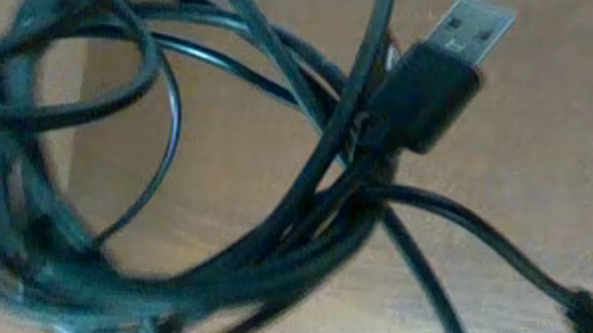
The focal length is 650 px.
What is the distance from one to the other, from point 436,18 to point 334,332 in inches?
8.69

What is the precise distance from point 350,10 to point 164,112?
28.3 centimetres

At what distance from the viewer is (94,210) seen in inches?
31.88

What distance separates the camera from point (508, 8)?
1.240ft

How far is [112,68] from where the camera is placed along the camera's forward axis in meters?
0.822

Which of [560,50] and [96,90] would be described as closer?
[560,50]

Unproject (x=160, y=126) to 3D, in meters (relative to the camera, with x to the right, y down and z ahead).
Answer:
(-0.144, -0.042, 0.696)

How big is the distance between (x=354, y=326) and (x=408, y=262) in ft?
0.212

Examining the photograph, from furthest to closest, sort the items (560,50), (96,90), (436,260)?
(96,90)
(436,260)
(560,50)

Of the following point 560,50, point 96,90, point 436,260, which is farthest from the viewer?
point 96,90

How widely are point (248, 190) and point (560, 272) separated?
11.33 inches

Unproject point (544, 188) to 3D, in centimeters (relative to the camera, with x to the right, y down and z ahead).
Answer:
(13.1, 1.2, 33.8)

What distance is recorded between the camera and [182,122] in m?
0.657

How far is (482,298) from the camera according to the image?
1.177 ft

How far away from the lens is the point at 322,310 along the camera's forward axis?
18.15 inches

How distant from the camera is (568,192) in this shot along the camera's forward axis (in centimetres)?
32.7

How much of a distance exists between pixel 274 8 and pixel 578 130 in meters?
0.306

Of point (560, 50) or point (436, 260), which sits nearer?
point (560, 50)

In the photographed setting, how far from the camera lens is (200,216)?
1.993ft

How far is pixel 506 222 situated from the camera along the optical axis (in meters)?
0.353

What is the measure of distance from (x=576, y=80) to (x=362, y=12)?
0.592 feet

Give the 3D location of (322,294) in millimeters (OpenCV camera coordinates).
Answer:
(19, 92, 464)
